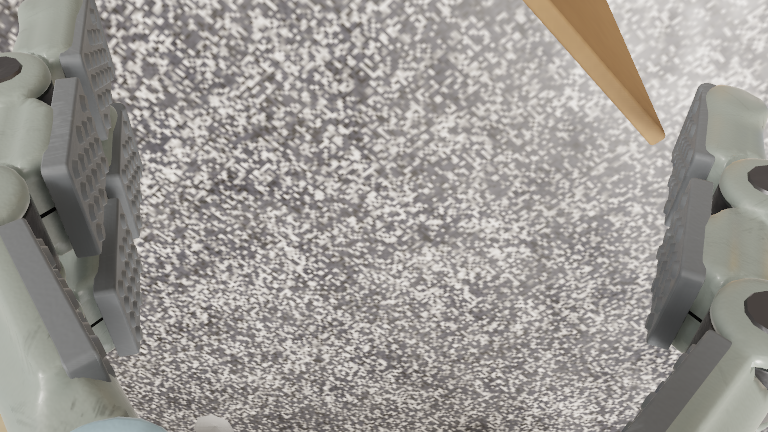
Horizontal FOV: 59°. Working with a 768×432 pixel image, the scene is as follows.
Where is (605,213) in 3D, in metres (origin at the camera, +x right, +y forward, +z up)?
(0.138, 0.423, 0.002)

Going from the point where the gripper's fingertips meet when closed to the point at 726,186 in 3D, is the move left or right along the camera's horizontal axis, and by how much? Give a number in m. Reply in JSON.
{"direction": "right", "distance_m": 0.054}

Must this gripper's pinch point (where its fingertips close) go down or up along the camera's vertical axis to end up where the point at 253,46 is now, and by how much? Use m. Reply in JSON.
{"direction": "up", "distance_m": 0.067}

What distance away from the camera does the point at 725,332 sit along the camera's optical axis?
9.1 centimetres

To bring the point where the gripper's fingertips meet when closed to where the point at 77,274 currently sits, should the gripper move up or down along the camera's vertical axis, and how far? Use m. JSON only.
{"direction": "down", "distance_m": 0.034}

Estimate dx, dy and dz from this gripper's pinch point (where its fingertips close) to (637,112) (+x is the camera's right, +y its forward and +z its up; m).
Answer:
(0.052, 0.002, -0.002)

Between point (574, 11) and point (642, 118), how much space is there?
2.7 centimetres

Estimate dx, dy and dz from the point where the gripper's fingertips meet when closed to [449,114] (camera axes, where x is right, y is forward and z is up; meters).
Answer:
(0.034, 0.240, 0.033)

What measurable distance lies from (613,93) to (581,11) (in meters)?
0.023

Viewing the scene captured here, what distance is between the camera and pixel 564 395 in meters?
0.547

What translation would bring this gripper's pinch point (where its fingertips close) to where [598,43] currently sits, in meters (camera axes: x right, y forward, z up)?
(0.044, 0.004, 0.014)

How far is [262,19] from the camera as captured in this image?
35.3 centimetres

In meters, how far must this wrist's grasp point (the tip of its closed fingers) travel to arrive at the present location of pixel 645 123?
0.054

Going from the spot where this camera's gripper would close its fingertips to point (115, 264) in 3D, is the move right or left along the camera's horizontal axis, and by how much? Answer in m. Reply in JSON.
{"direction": "left", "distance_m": 0.048}

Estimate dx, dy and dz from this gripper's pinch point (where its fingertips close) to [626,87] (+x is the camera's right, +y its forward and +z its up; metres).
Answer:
(0.048, 0.000, 0.003)

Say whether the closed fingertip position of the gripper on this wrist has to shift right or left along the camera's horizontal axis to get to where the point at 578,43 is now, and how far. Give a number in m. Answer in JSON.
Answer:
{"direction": "right", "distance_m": 0.036}

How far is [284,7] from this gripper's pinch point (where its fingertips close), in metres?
0.227

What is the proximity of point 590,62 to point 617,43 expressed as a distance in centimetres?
3.7

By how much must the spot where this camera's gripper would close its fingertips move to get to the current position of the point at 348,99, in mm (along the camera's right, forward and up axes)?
(-23, 237, 42)

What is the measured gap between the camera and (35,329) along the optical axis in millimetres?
72
